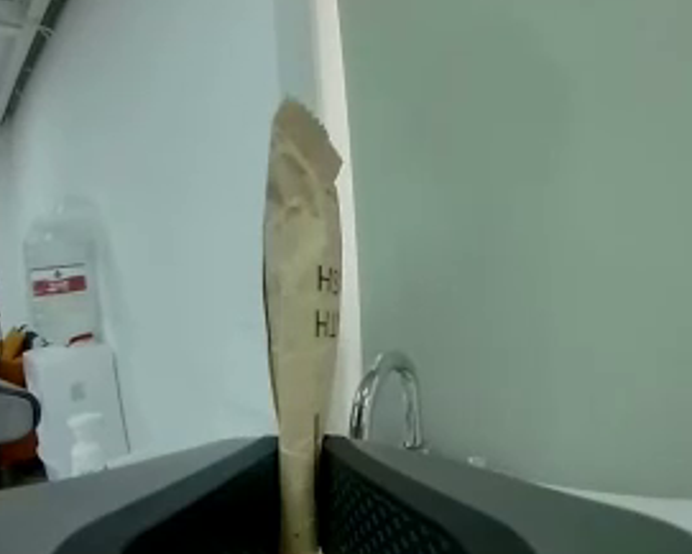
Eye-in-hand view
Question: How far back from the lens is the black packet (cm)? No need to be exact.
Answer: Not in frame.

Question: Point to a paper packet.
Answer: 300,299

